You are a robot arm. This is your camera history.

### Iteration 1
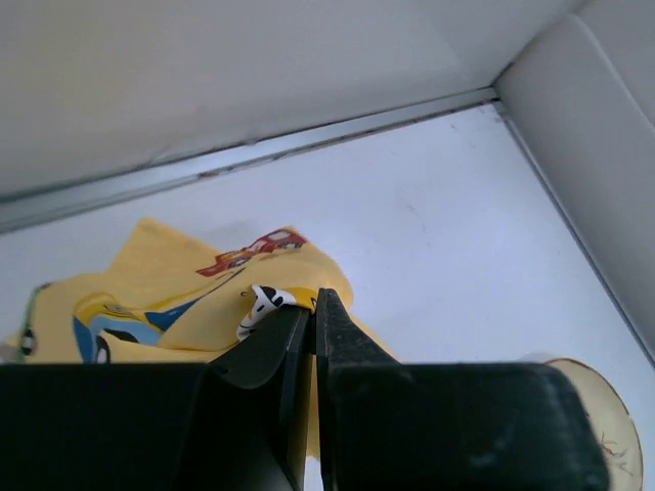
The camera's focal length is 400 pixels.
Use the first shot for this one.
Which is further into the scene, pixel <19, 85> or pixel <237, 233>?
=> pixel <237, 233>
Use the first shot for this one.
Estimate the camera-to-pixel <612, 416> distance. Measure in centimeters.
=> 52

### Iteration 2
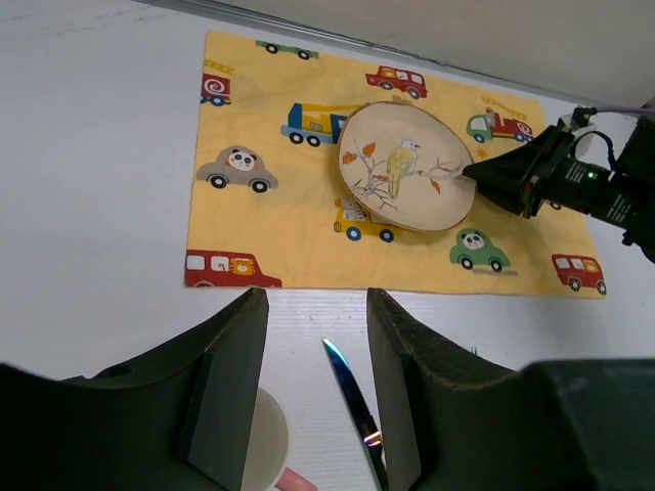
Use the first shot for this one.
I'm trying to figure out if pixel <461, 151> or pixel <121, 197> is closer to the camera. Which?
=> pixel <121, 197>
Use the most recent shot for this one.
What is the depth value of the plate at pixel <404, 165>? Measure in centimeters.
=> 53
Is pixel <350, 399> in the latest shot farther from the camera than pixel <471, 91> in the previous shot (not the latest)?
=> No
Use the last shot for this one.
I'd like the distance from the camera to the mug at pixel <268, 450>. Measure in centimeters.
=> 28
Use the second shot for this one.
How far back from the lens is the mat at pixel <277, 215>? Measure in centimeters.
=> 45
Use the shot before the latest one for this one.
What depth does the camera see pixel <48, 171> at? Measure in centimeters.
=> 37
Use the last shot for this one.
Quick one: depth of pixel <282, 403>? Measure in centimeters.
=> 38
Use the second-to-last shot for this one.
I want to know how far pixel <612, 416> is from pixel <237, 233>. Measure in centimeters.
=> 53
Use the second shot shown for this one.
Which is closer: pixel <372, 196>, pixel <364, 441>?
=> pixel <364, 441>
